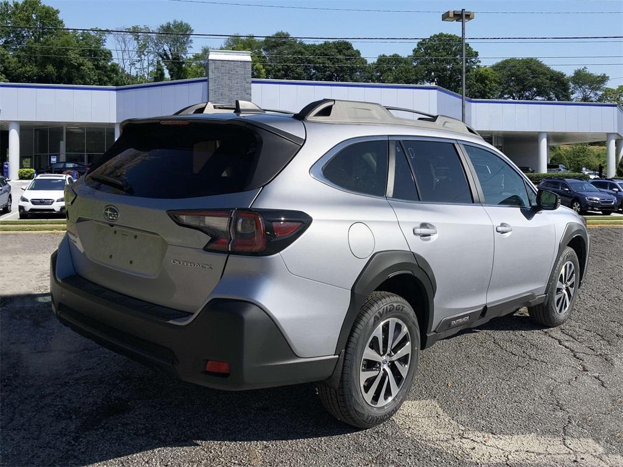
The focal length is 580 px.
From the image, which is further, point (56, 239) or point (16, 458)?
point (56, 239)

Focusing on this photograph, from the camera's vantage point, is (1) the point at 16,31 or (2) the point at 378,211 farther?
(1) the point at 16,31

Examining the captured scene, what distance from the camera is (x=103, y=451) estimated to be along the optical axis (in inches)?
122

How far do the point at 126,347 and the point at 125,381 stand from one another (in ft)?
3.69

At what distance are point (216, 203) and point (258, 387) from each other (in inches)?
37.4

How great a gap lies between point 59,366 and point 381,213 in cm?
275

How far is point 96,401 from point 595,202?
80.0ft

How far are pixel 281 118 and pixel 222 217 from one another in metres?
0.86

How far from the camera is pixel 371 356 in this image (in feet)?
11.0

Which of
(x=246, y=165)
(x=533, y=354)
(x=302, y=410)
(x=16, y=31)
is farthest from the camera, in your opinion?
(x=16, y=31)

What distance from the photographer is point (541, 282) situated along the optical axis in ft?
16.8

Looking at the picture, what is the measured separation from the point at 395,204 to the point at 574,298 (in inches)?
131

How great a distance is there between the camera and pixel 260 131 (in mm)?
3090

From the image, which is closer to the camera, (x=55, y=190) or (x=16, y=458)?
(x=16, y=458)

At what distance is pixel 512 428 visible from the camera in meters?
3.54

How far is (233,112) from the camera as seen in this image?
4.09 metres

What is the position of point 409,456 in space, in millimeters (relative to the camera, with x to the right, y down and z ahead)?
(539, 1230, 3182)

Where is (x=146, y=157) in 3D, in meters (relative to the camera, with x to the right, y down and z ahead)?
(-0.98, -0.45, 3.45)

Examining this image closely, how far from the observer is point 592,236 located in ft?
37.5

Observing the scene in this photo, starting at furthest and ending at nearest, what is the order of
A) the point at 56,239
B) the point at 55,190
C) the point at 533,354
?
1. the point at 55,190
2. the point at 56,239
3. the point at 533,354

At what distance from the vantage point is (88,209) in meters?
3.52

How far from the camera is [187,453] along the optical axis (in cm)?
310

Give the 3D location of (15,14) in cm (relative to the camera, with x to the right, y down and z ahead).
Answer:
(-3781, -2794, 7369)
